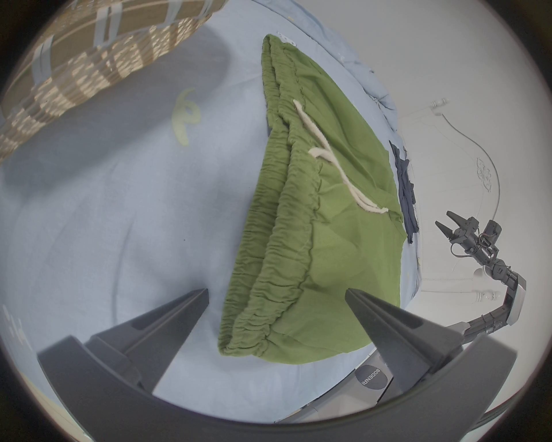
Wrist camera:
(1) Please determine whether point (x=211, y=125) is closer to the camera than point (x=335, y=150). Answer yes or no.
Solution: Yes
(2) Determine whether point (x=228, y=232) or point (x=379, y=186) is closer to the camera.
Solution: point (x=228, y=232)
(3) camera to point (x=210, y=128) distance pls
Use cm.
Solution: 9.6
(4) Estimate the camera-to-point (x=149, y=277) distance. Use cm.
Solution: 6.6
